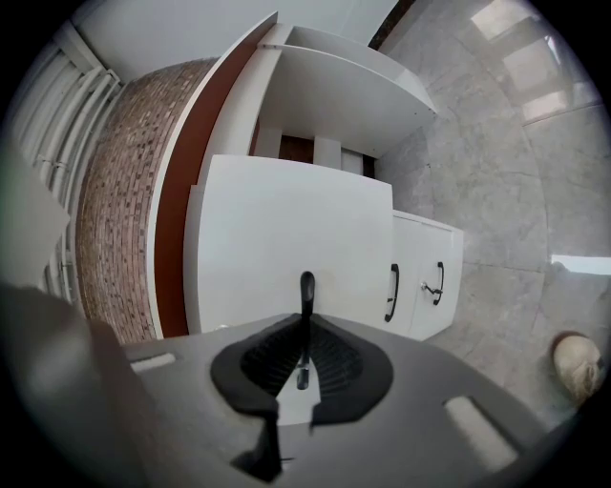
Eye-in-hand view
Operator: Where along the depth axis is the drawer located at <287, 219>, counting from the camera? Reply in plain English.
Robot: The z-distance from the camera to the drawer located at <287, 219> is 10.5 cm.
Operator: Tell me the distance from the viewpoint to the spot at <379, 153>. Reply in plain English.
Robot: The spot at <379, 153> is at a depth of 78.0 cm.
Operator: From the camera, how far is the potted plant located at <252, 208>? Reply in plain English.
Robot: I can't find the potted plant in this picture.
